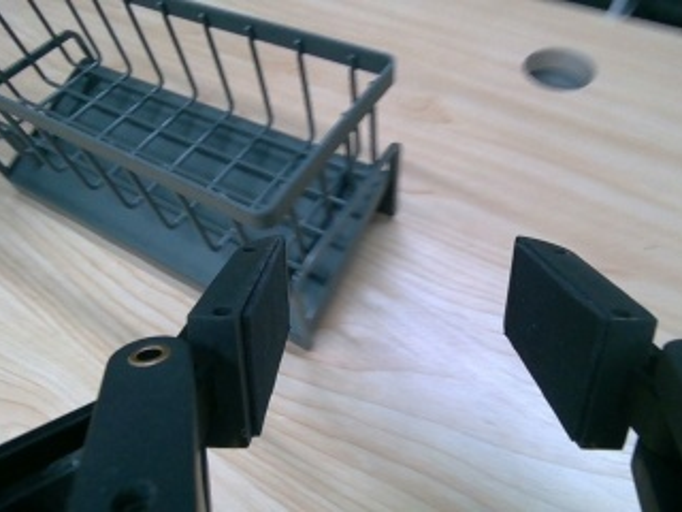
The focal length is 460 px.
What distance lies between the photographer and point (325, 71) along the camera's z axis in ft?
1.14

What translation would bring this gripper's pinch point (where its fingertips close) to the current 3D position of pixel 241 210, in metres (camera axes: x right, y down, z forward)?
(-0.045, -0.021, 0.035)

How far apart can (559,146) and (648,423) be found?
0.26m

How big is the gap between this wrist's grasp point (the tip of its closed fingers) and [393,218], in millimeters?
159

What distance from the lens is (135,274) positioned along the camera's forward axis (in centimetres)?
26.3

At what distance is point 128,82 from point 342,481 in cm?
26.7

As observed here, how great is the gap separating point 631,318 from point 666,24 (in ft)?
5.81

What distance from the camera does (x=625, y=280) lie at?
232 mm

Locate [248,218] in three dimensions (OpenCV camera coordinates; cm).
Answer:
(-2.9, -1.2, 14.7)

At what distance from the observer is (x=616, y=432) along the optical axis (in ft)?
0.25

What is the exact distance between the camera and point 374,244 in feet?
0.85

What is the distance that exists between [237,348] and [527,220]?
0.22 meters

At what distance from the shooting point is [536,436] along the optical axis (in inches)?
7.73

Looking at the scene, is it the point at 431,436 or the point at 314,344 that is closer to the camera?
the point at 431,436

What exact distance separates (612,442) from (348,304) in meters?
0.17

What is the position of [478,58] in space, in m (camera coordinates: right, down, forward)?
(0.104, -0.148, 0.343)

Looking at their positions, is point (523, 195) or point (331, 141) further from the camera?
point (523, 195)

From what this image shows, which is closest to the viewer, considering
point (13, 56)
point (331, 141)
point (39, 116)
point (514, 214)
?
point (331, 141)

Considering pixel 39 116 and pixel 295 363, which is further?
pixel 295 363

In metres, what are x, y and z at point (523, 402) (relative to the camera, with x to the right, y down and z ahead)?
(0.082, 0.066, 0.204)

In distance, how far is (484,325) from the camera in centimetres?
22.6

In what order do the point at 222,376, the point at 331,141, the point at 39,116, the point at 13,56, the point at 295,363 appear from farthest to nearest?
the point at 13,56, the point at 295,363, the point at 39,116, the point at 331,141, the point at 222,376

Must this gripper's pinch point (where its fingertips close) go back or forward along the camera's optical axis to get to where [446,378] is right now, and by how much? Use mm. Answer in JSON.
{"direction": "forward", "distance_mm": 102}

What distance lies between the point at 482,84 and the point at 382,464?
0.26 metres

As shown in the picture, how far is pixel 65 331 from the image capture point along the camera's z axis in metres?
0.25

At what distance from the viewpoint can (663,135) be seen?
28.4 centimetres

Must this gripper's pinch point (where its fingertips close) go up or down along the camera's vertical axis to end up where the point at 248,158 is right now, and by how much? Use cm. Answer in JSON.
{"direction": "up", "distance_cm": 6.3}
